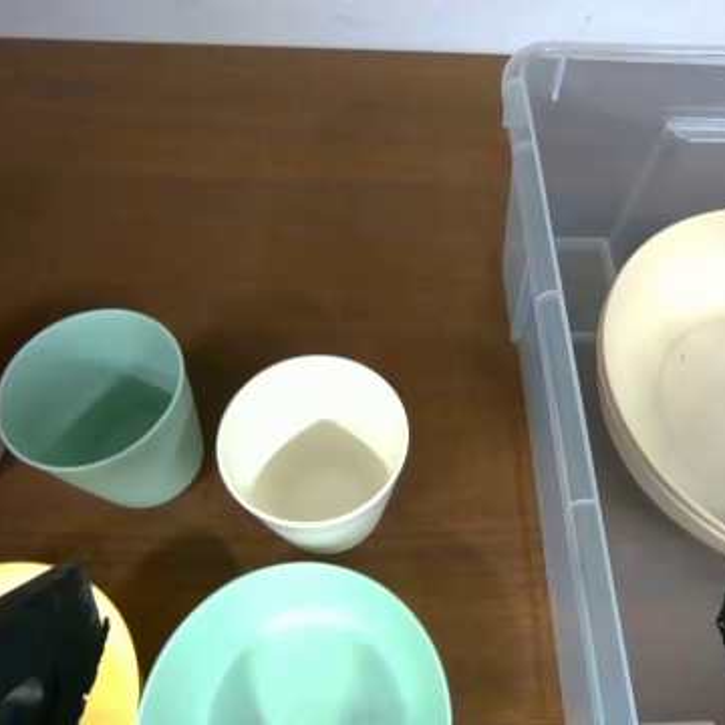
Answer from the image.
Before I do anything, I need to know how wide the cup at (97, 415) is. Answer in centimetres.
8.6
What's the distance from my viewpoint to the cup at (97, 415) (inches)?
13.2
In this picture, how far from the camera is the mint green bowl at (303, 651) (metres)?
0.301
